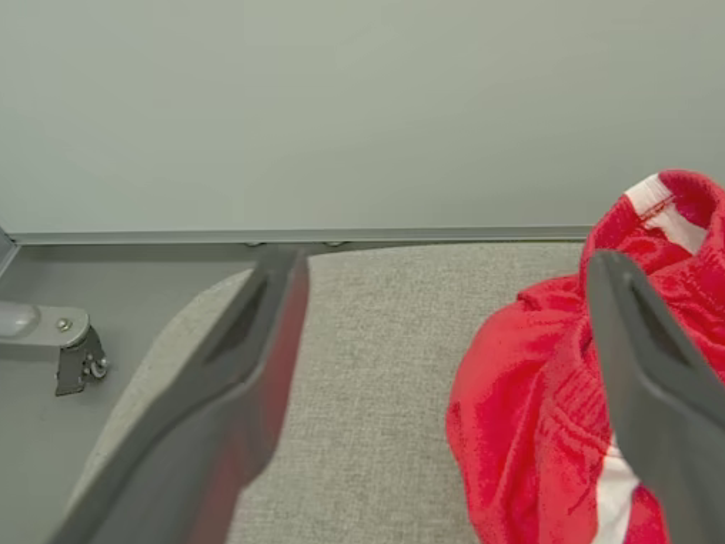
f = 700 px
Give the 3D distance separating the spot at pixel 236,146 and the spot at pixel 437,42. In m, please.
0.235 m

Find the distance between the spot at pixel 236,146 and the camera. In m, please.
0.676 m

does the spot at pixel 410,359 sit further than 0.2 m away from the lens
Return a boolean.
true

